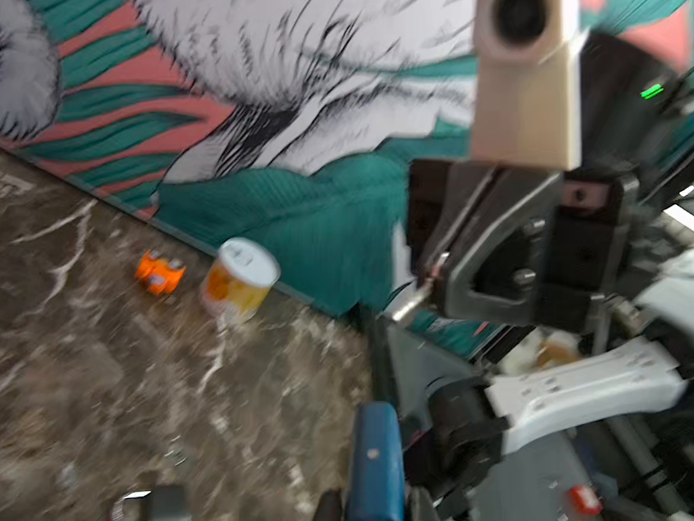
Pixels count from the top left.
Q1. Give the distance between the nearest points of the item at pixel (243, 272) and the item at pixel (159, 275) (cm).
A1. 2.3

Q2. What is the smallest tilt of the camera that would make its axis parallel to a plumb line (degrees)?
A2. 65

